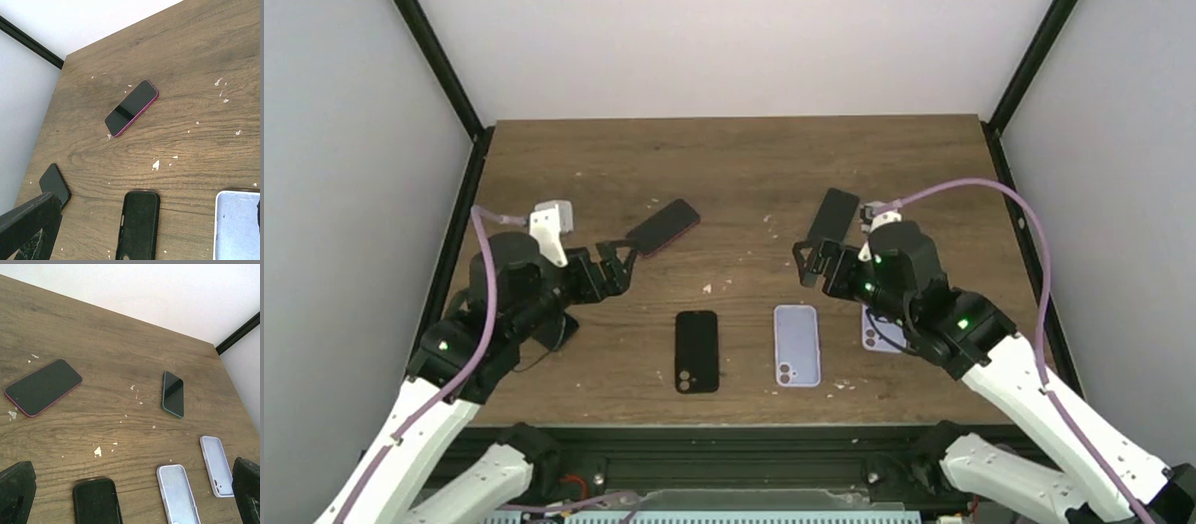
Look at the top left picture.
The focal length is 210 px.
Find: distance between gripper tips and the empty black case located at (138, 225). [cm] Close to 31.3 centimetres.
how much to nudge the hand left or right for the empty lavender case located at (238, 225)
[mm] 111 millimetres to the right.
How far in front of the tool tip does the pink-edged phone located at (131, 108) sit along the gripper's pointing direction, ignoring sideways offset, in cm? The pink-edged phone located at (131, 108): 39.8 centimetres.
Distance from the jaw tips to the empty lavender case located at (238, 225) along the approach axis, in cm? Looks like 13.8 centimetres.
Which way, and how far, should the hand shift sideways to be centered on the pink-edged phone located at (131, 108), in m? My estimate is 0.063 metres to the left.
